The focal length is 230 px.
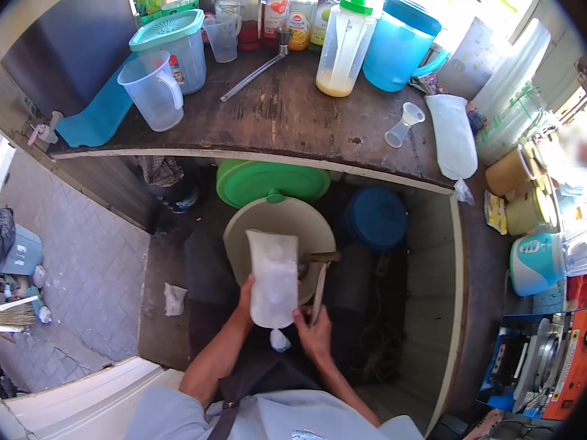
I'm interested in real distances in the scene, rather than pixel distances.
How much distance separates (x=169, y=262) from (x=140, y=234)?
0.37 m

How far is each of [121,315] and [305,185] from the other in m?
1.35

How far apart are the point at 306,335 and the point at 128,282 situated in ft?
4.17

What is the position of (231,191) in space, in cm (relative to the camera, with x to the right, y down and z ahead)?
(-18.8, -8.8, 67.1)

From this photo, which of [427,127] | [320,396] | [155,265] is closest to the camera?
[320,396]

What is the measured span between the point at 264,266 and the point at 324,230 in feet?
0.92

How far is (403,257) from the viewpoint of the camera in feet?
3.96

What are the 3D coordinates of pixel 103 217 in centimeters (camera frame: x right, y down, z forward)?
(-130.0, -2.4, 114.9)

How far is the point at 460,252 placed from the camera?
376mm

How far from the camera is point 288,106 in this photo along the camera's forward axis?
392 mm

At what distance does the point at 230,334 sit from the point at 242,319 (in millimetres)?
43

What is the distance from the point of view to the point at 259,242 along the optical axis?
0.50 meters

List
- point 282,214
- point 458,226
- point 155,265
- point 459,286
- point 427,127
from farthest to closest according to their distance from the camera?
point 155,265
point 282,214
point 427,127
point 458,226
point 459,286

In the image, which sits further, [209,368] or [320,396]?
[209,368]

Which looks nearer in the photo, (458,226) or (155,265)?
(458,226)

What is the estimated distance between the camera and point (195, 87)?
1.207 feet

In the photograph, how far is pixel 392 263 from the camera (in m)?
1.17

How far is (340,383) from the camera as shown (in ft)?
1.18

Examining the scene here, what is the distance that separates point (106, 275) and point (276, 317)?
4.410 feet

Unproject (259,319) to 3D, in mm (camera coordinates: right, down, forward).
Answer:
(-68, 206, 433)

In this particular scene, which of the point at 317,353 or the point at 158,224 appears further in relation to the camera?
the point at 158,224

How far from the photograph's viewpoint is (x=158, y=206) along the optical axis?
3.460 feet

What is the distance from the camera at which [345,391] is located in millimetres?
353
